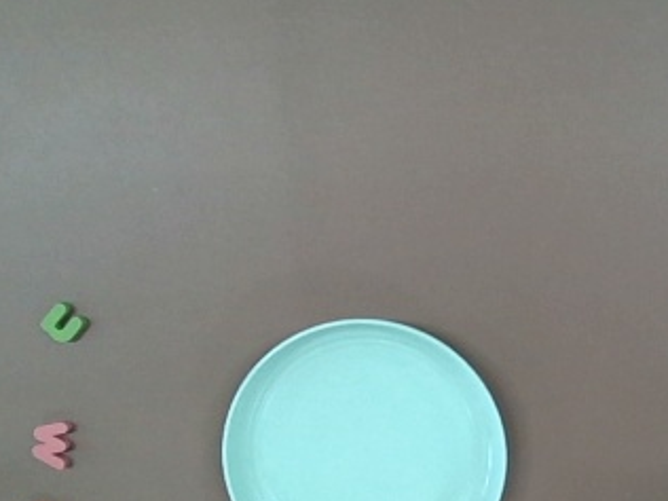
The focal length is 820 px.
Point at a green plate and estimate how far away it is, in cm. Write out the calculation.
Pixel: (368, 453)
Opposite edges: (223, 456), (508, 456)
Apparent size = 508 - 223 = 285 px
Real size ≈ 20.0 cm
Distance from the camera = focal length × real size / apparent size = 820 × 20.0 / 285 = 57.5 cm
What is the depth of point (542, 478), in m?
0.600
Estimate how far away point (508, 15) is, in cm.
54.2
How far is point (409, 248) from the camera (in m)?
0.570
